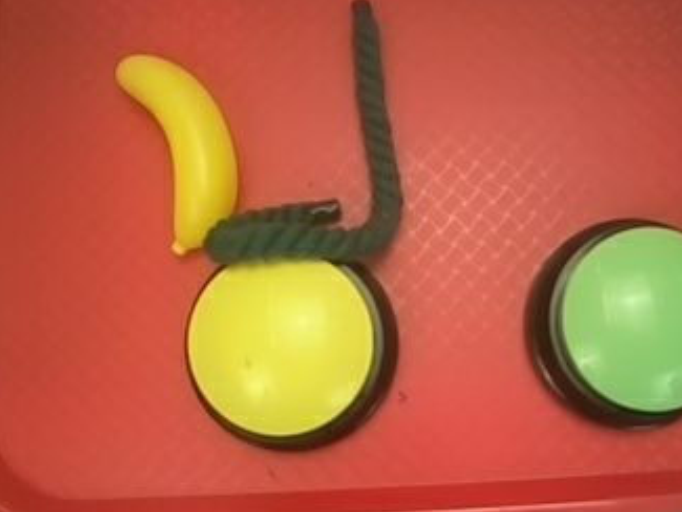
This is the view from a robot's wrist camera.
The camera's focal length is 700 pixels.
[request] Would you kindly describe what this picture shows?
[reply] A toy banana, a dark green rope and a couple of round buttons with black bases are lying on a red textured surface.
[request] Depth-wise, how much farther is the yellow plastic banana located at (185, 145) than the pale green button located at (643, 317) (inches)? A rough figure will do. Say it as you would aloud.
[reply] two inches
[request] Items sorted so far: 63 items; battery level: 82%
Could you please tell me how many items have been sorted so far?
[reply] 63 items
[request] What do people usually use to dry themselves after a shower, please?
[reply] A towel
[request] Can you estimate how far the pale green button located at (643, 317) is from the yellow plastic banana located at (185, 145) (inches)? A rough figure will do. Say it as you would aloud.
[reply] eight inches
[request] Estimate how far from the lens the red tray located at (634, 61) is. Give it in inches. A rough figure will do. Say it as you would aloud.
[reply] twelve inches
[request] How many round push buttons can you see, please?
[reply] Two buttons
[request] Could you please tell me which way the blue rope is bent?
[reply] The rope is actually dark green rather than blue, and it bends upward at its right side and folds back at its left.
[request] Please compute the straight-line distance between the yellow-topped button located at (288, 349) and the red tray located at (634, 61). Give it in inches. A rough figure will do. Say it as you would aloud.
[reply] eight inches
